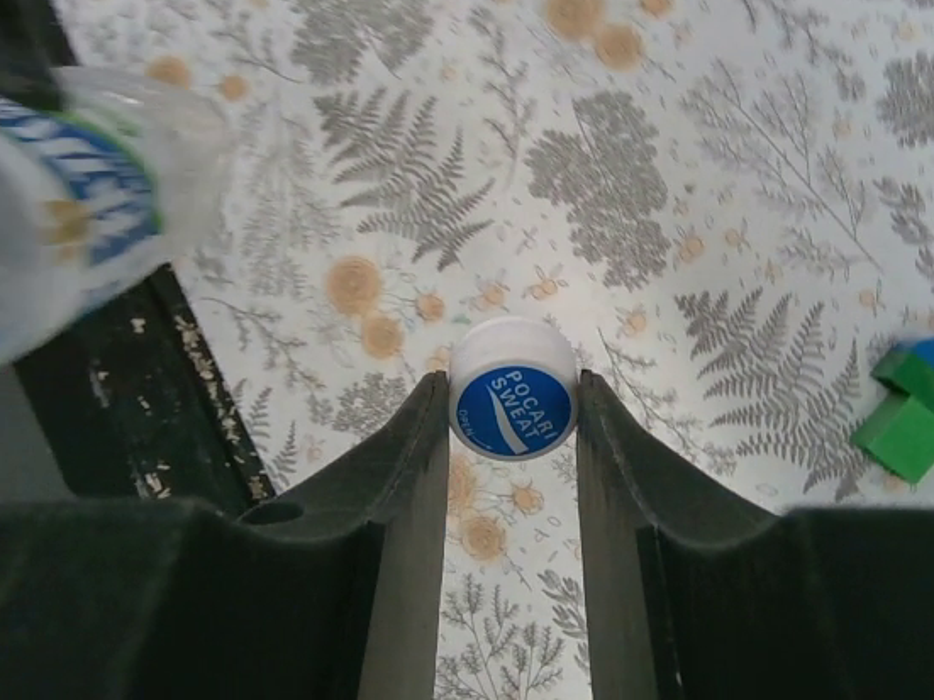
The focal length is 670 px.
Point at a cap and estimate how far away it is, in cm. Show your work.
Location: (514, 365)
Endpoints: (513, 317), (513, 460)
Span in the image = 460 - 317 = 143 px
True span: about 3.2 cm
Distance from the camera = focal length * true span / span in the image = 670 * 3.2 / 143 = 15.0 cm
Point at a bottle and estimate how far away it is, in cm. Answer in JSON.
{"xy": [100, 190], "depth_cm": 15.9}
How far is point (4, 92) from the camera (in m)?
0.159
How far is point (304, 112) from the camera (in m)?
0.471
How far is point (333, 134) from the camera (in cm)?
46.6
